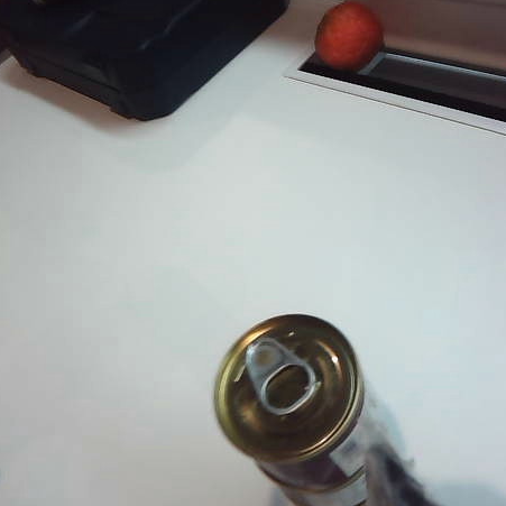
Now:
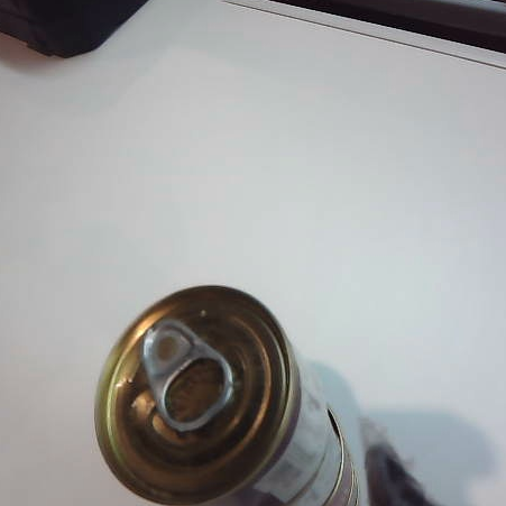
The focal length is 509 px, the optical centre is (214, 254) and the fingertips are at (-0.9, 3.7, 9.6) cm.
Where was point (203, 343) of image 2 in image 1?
[292, 354]
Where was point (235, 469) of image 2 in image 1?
[315, 441]
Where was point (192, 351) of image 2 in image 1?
[284, 360]
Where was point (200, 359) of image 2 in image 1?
[290, 366]
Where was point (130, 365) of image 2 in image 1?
[236, 368]
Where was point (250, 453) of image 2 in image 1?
[327, 431]
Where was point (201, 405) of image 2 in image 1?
[291, 397]
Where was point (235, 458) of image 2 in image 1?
[315, 434]
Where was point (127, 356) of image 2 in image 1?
[233, 362]
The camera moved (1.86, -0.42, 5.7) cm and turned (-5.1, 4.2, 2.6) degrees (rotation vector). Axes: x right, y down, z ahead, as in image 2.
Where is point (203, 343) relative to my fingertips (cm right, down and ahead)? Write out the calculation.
Match in image 1: (292, 354)
Lens distortion: small
With the camera's turn undone = (292, 354) rotated by (5.1, -4.2, -2.6) degrees = (257, 304)
Disparity in x = 257 - 203 = 54 px
Pixels from centre = 257 - 214 = 43 px
Depth = (focal length × move right - pixels from centre × move ahead) / disparity = (509 × 1.86 - 43 × 5.7) / 54 = (946.74 - 245.1) / 54 = 701.64 / 54 = 13.0 cm
Right of the camera = (x - centre x) × depth / focal length = (203 - 214) × 13.0 / 509 = -0.3 cm
Down from the camera = (y - centre y) × depth / focal length = (343 - 254) × 13.0 / 509 = 2.3 cm
Offset = (right, down, depth) - fingertips = (-0.3, 2.3, 13.0) - (-0.9, 3.7, 9.6) = (0.6, -1.4, 3.4) cm
Between the fingers? no
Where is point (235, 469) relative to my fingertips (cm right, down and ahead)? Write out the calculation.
Match in image 1: (315, 441)
Lens distortion: small
With the camera's turn undone = (315, 441) rotated by (5.1, -4.2, -2.6) degrees = (281, 385)
Disparity in y = 385 - 469 = -84 px
Pixels from centre = 385 - 254 = 131 px
Depth = (focal length × move down - pixels from centre × move ahead) / disparity = (509 × (-0.42) - 131 × 5.7) / (-84) = (-213.78 - 746.7) / (-84) = -960.48 / (-84) = 11.4 cm
Right of the camera = (x - centre x) × depth / focal length = (235 - 214) × 11.4 / 509 = 0.5 cm
Down from the camera = (y - centre y) × depth / focal length = (469 - 254) × 11.4 / 509 = 4.8 cm
Offset = (right, down, depth) - fingertips = (0.5, 4.8, 11.4) - (-0.9, 3.7, 9.6) = (1.4, 1.1, 1.8) cm
Between the fingers? no
